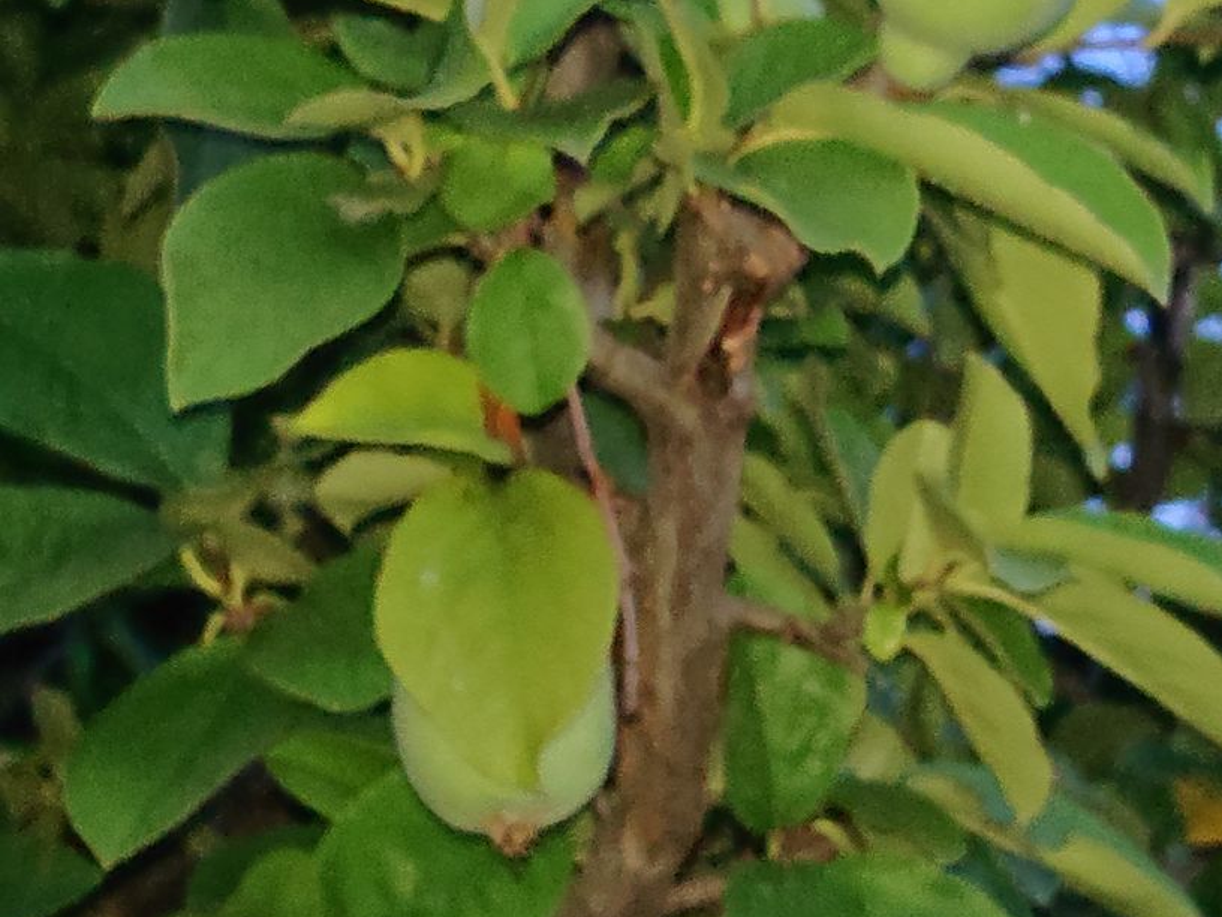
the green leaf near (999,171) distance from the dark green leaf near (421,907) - 0.233m
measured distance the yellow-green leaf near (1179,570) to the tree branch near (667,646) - 0.125m
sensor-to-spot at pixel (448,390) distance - 0.676m
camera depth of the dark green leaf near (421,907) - 0.708m
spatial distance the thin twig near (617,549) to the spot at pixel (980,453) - 0.096m
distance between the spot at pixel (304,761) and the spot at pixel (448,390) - 0.130m
